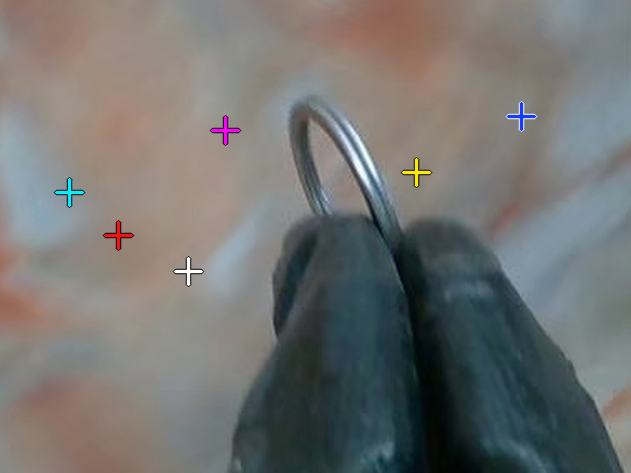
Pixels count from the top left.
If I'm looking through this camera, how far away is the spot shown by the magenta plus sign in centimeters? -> That's 16.6 cm.
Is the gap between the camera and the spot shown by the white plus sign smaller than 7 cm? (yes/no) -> no
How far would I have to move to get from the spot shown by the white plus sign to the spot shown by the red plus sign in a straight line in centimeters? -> Roughly 1.9 cm in a straight line.
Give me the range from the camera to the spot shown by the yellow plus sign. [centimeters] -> Looks like 17.8 cm.
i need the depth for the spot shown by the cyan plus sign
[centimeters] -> About 16.4 cm from the camera.
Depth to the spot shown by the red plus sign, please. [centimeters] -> About 17.0 cm from the camera.
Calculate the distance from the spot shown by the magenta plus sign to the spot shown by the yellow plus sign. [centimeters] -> That's roughly 5.1 cm.
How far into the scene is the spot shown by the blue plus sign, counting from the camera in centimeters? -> Close to 17.8 cm.
